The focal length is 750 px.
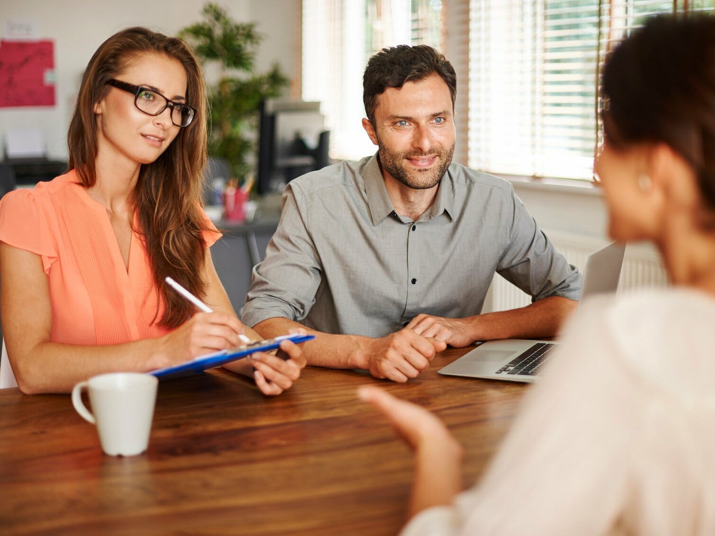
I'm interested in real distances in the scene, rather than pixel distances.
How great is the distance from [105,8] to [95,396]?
19.5 feet

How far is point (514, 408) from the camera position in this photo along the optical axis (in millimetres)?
1207

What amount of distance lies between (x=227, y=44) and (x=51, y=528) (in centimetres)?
538

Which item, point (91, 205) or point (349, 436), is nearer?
point (349, 436)

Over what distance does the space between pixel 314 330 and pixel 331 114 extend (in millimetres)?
4664

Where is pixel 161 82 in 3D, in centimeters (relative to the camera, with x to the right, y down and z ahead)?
(-42, -40, 162)

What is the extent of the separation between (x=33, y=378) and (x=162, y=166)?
2.10ft

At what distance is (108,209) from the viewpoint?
5.36ft

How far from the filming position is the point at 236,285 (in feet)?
12.5

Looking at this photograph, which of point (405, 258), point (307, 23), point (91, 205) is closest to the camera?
point (91, 205)

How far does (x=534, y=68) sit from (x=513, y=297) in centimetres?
118

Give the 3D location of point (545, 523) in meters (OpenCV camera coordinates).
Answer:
(0.14, 0.20, 0.58)

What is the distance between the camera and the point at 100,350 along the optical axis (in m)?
1.28

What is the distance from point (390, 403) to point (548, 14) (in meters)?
3.35

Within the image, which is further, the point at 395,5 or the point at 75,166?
the point at 395,5

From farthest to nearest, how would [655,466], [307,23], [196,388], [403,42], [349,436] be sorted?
1. [307,23]
2. [403,42]
3. [196,388]
4. [349,436]
5. [655,466]

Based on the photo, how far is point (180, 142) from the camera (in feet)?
5.73

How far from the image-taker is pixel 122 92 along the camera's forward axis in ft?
5.24

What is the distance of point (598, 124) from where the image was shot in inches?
132

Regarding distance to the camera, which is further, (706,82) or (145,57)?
(145,57)

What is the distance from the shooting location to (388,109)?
1869 millimetres

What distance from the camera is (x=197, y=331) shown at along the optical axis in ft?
4.04

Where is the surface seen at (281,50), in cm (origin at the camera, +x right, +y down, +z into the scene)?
(-67, -193, 670)
